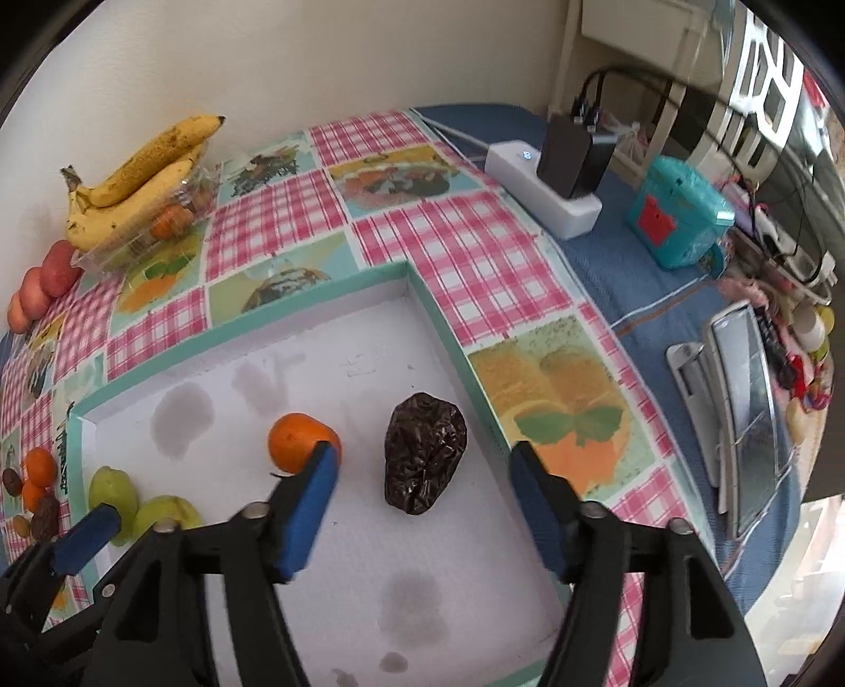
distance from the dark date seen at (425, 460) to the white power strip seen at (544, 196) is roughly 22.2 centimeters
Side to side, the width of the dark date is about 3.6 centimeters.
The photo places the teal box at a depth of 18.6 centimeters.
